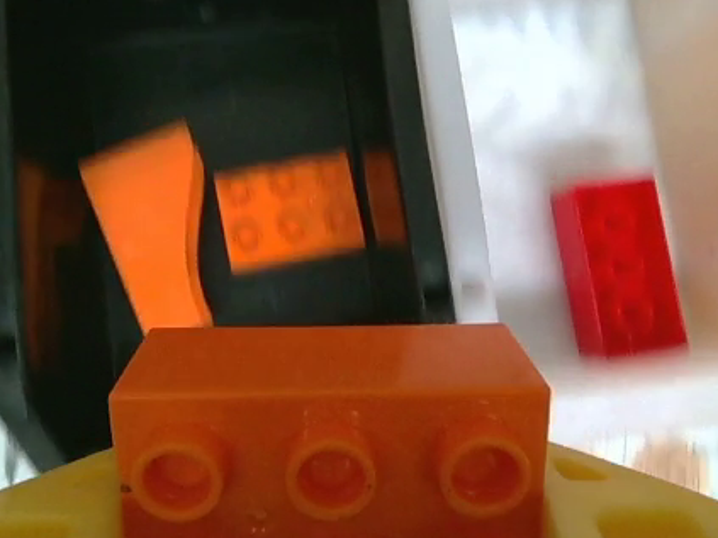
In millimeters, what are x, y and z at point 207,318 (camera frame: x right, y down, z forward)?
(-50, 16, 217)

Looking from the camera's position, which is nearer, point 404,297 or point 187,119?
point 404,297

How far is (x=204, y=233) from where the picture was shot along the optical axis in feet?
0.80

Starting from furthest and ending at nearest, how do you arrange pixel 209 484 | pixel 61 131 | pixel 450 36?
pixel 61 131, pixel 450 36, pixel 209 484

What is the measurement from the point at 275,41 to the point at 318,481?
0.705ft

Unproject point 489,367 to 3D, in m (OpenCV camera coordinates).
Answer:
(0.015, 0.011, 0.076)

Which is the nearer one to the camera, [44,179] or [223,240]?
[44,179]

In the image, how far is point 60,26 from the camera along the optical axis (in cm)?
21.7

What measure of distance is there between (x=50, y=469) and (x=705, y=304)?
0.23 meters

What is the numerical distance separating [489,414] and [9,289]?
0.458ft

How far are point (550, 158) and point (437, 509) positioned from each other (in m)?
0.21

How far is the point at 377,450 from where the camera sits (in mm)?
72

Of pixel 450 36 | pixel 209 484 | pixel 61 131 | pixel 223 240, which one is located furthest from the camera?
pixel 223 240

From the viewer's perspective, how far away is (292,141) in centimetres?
25.2

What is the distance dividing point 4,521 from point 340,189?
0.575ft

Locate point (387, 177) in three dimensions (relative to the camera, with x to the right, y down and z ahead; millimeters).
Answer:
(8, -27, 194)

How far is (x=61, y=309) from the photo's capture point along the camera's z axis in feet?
0.64

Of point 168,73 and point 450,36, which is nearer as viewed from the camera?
point 450,36

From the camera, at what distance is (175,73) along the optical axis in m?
0.25

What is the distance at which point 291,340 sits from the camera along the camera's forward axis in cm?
8.2

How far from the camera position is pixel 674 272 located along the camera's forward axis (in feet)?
0.87

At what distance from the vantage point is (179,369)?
0.07m

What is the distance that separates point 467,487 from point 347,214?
0.17m
